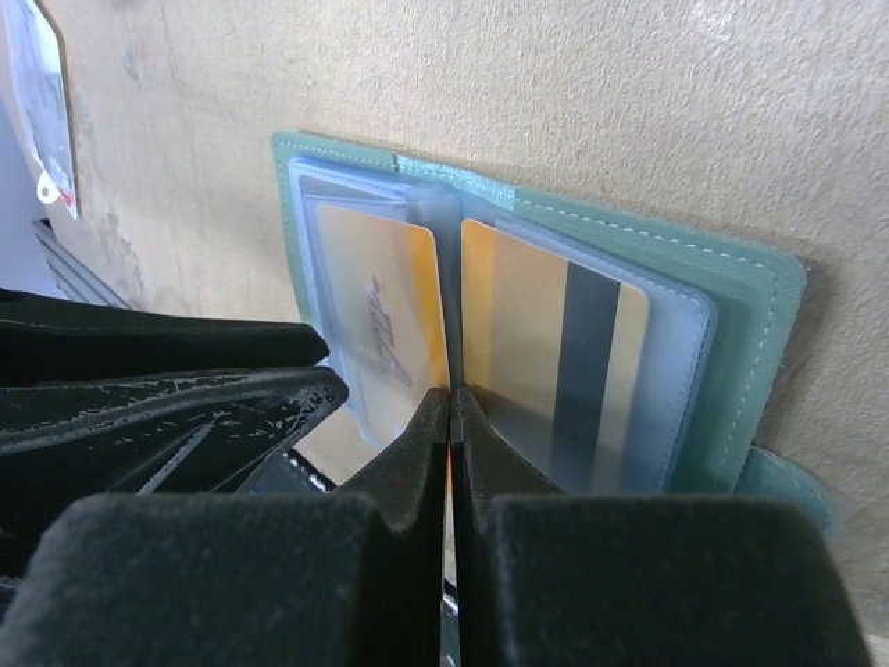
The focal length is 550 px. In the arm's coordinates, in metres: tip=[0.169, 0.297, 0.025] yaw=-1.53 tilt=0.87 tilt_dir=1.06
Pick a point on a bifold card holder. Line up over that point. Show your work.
Bifold card holder: at (575, 306)
Spot straight below the gripper: (486, 378)
Offset right in the image ~ 0.034 m
Offset up in the image ~ 0.037 m
Image right, in the arm's axes = (cos(yaw), sin(yaw)) = (cos(-1.53), sin(-1.53)) = (0.041, -0.999)
Image up, in the arm's axes = (-sin(yaw), cos(yaw)) = (0.999, 0.041)
Move = offset right * image right + offset up * image up = 0.034 * (0.041, -0.999) + 0.037 * (0.999, 0.041) = (0.038, -0.032) m
New position = tip + move = (0.169, 0.297) + (0.038, -0.032) = (0.207, 0.265) m
Length of the move = sqrt(0.038**2 + (-0.032)**2) = 0.050 m
Lined up to begin with (within 0.02 m)? 0.050 >= 0.02, so no
